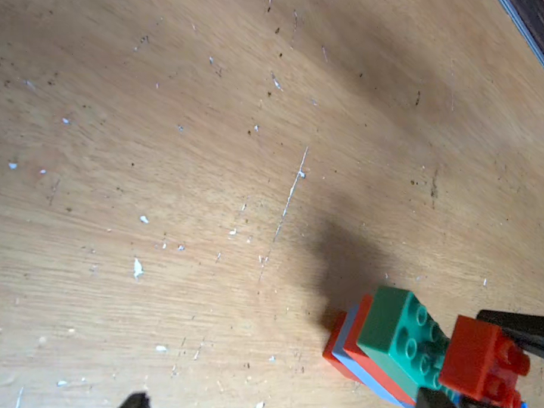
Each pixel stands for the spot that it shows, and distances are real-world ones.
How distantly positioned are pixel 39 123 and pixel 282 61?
14.3 cm

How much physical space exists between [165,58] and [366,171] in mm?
171

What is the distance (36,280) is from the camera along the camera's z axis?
16.2cm

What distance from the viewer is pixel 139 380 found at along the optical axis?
19.1 centimetres

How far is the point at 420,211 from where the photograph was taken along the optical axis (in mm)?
355

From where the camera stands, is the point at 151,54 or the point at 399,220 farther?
the point at 399,220

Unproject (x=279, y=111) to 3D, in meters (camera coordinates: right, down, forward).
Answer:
(0.005, -0.054, 0.245)

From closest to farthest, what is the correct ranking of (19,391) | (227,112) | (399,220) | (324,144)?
(19,391) < (227,112) < (324,144) < (399,220)

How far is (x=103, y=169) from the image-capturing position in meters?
0.177

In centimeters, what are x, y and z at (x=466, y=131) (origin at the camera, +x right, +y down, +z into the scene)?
(20.7, -7.2, 42.1)

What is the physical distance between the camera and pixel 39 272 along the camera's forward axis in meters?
0.163

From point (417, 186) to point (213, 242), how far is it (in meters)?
0.212

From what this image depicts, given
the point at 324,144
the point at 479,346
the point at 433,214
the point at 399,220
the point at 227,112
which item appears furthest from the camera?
the point at 433,214

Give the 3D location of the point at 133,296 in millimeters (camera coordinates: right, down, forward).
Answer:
(-63, 39, 188)

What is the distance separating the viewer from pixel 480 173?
0.443 meters

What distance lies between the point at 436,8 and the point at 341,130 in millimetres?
195

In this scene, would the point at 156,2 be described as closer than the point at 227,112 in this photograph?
Yes

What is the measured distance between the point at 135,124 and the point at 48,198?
1.89 inches

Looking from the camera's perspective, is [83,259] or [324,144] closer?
[83,259]

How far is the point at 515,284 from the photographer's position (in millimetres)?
510

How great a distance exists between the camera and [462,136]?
0.412 metres

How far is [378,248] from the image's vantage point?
0.313 m

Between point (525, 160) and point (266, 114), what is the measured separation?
0.466 meters
